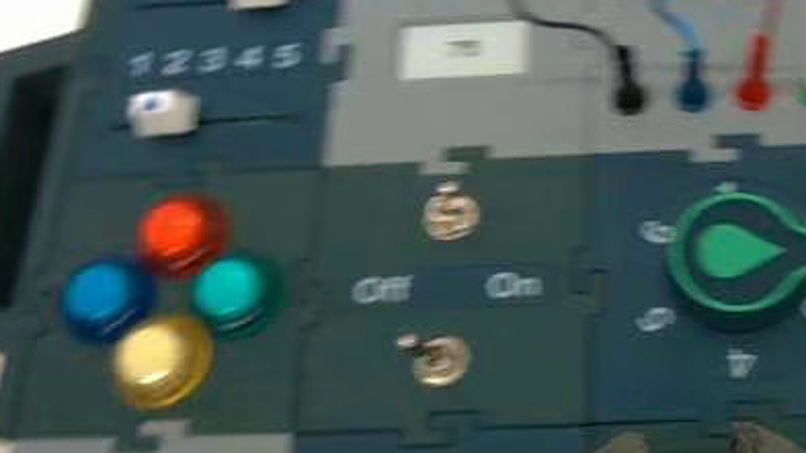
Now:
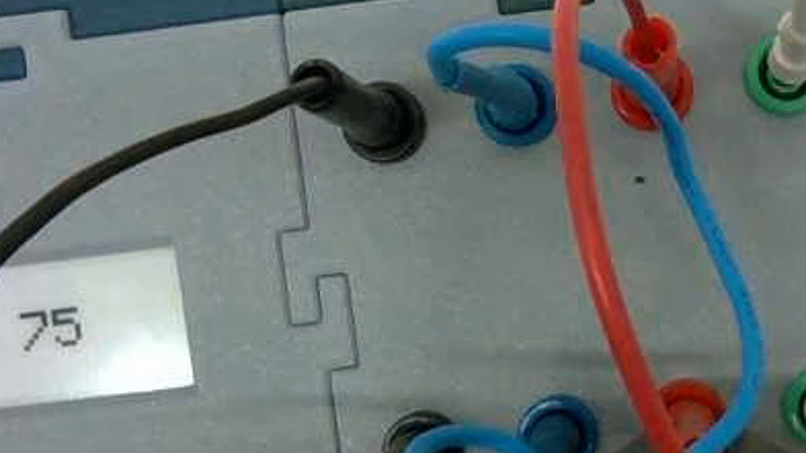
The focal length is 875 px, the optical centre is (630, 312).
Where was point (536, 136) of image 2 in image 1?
out of view
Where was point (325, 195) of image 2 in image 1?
[597, 1]
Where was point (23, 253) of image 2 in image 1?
[459, 17]
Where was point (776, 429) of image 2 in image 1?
[796, 99]
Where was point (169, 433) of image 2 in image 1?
[511, 89]
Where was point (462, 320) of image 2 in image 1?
[653, 51]
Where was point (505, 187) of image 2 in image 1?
[678, 2]
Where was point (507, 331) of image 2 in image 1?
[674, 55]
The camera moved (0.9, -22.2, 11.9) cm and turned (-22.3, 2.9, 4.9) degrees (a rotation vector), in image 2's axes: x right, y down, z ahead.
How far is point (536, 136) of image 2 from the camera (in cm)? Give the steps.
Match in image 1: out of view, so can't triangulate
Estimated depth ≈ 15.0 cm
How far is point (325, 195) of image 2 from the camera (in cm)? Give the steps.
Match in image 1: (597, 1)
Lens distortion: small
Corrected for the turn = (597, 1) rotated by (22.3, -2.9, -4.9) degrees = (486, -467)
Shift in y = -467 − 195 = -662 px
Pixels from centre = -467 − 312 = -779 px
Depth = (focal length × move down − pixels from centre × move ahead) / shift = (875 × (-22.2) − (-779) × 11.9) / (-662) = (-19425 − (-9270.1)) / (-662) = -10154.9 / (-662) = 15.3 cm
